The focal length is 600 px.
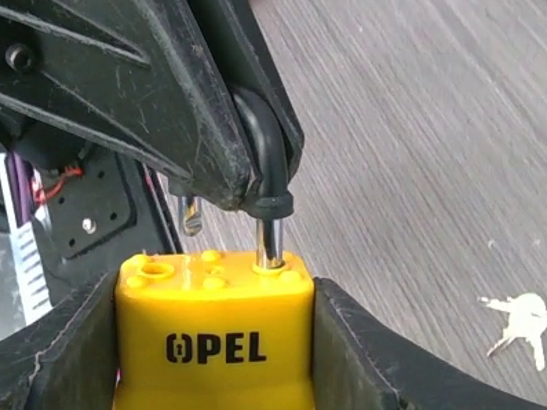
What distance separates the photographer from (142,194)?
43.6 centimetres

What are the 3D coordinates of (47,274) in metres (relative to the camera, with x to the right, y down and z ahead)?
(-0.175, 0.054, 0.446)

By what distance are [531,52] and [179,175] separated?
0.982ft

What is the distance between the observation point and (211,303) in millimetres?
124

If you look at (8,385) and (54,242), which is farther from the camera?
(54,242)

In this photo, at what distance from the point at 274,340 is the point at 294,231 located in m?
0.258

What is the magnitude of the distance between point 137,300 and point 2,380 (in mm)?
48

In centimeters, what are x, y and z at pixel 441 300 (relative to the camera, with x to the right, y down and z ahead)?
(9.2, 5.3, 33.5)

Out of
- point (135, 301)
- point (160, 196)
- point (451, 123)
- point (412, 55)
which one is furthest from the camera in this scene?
point (160, 196)

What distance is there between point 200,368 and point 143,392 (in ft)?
0.044

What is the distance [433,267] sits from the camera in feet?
1.127

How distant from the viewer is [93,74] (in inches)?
5.58

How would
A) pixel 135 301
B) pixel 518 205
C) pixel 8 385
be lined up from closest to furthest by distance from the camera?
pixel 8 385
pixel 135 301
pixel 518 205

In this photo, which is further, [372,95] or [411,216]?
[372,95]

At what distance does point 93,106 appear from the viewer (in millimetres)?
146

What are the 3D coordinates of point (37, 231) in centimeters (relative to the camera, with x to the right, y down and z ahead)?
(-18.9, 2.2, 46.3)

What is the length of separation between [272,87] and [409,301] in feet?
0.776

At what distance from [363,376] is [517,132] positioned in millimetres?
303

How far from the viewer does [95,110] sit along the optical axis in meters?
0.146

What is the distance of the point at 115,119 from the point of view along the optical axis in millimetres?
143

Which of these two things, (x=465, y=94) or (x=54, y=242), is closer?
(x=465, y=94)

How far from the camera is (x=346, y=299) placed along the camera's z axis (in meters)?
0.124

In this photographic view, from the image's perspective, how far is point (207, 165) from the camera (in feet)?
0.427
